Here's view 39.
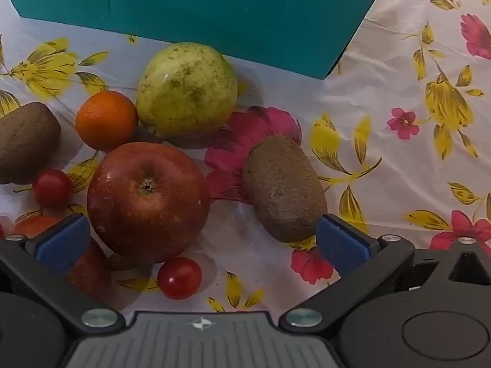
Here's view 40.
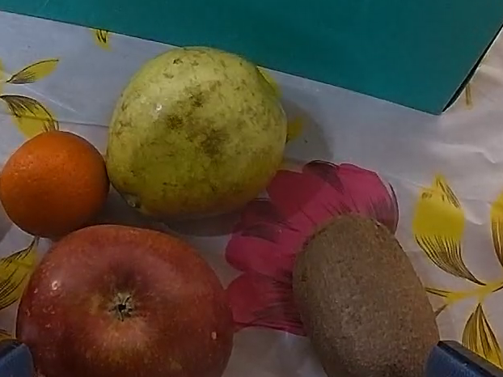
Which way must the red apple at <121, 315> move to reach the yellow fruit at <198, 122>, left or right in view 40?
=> right
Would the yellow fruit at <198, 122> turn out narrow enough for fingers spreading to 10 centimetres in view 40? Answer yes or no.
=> yes
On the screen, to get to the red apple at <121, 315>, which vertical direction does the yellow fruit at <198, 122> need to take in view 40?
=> down
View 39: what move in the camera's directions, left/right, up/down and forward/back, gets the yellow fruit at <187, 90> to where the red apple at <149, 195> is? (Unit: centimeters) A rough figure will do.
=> 2 centimetres left, 6 centimetres down, 3 centimetres back
